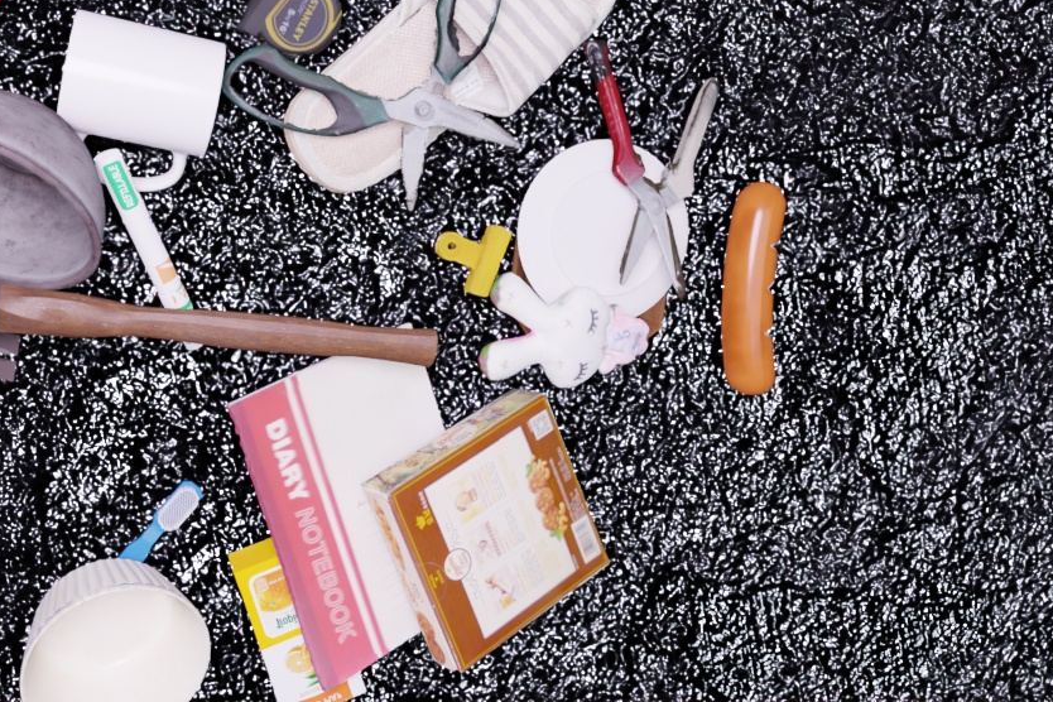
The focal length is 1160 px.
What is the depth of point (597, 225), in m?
0.83
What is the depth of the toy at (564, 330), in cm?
81.9
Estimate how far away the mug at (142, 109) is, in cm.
73.7
